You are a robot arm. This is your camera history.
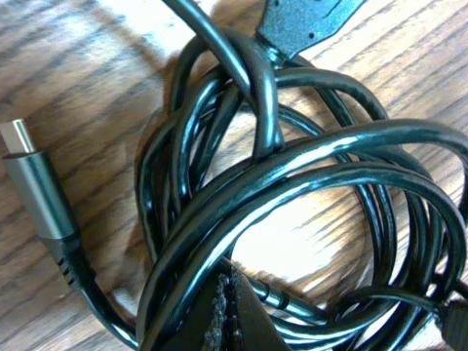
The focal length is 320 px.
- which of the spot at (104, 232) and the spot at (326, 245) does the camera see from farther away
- Of the two, the spot at (104, 232) and the spot at (326, 245), the farther is the spot at (326, 245).
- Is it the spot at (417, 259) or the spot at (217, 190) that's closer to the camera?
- Of the spot at (217, 190) and the spot at (417, 259), the one nearer the lens is the spot at (217, 190).
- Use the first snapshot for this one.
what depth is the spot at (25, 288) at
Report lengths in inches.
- The z-distance from the camera to the spot at (25, 288) is 3.2 inches.
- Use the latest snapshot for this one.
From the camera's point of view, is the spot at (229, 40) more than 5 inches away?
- no
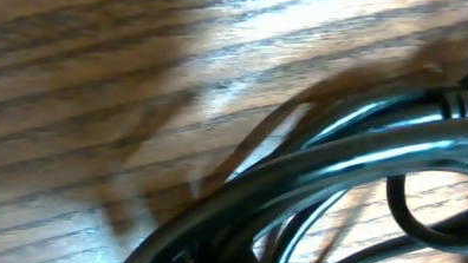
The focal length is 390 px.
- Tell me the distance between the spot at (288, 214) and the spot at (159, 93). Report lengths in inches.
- The segment joining the spot at (288, 214) and the spot at (159, 93) has a length of 1.5 inches.
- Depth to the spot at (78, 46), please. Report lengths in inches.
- The distance from the camera to the spot at (78, 46) comes out to 2.7 inches.
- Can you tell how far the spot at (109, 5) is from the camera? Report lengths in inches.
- The camera is separated from the spot at (109, 5) by 2.6 inches.
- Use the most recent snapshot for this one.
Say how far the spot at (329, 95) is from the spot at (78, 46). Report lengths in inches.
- The spot at (329, 95) and the spot at (78, 46) sit about 2.1 inches from each other.
